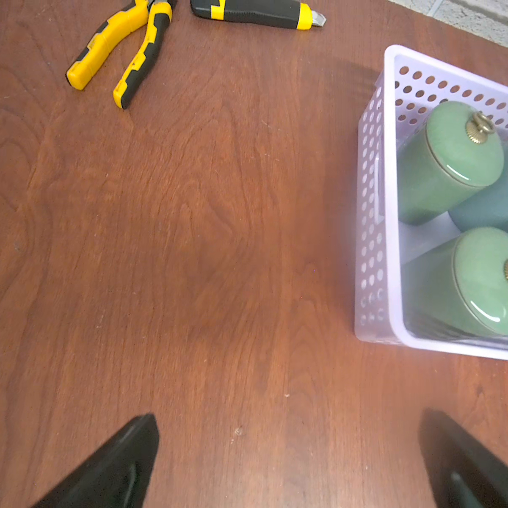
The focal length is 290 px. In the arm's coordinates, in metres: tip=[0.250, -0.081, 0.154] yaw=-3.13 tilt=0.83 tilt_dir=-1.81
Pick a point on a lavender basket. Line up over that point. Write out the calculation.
Lavender basket: pixel (387, 175)
Where the gripper would land: (245, 388)
Offset right in the picture ≈ 0.092 m
Offset up in the picture ≈ 0.144 m
Picture right, in the arm's axes = (cos(yaw), sin(yaw)) = (cos(-3.13), sin(-3.13)) = (-1.000, -0.012)
Picture up, in the arm's axes = (-sin(yaw), cos(yaw)) = (0.012, -1.000)
Move = offset right × picture right + offset up × picture up = 0.092 × (-1.000, -0.012) + 0.144 × (0.012, -1.000) = (-0.090, -0.145) m
Goal = tip + move = (0.250, -0.081) + (-0.090, -0.145) = (0.160, -0.226) m
Length of the move = √((-0.090)² + (-0.145)²) = 0.171 m
Lined up already (within 0.02 m)? 0.171 ≥ 0.02, so no
